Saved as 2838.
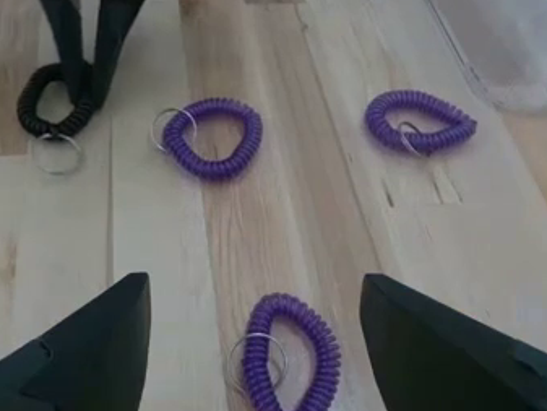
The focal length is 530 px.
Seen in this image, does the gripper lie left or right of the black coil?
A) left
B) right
B
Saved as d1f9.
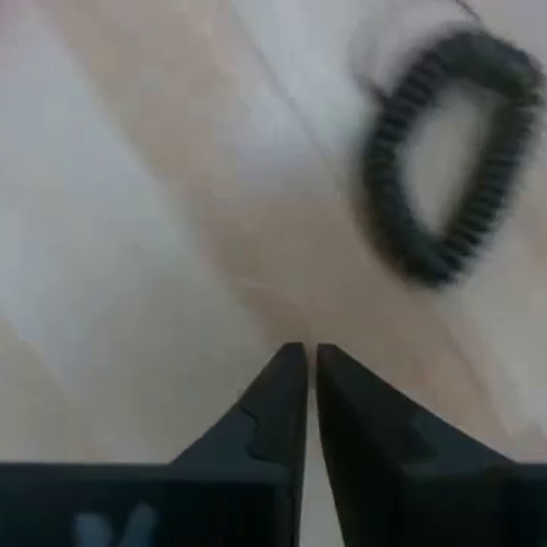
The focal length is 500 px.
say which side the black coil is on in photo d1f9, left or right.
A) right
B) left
A
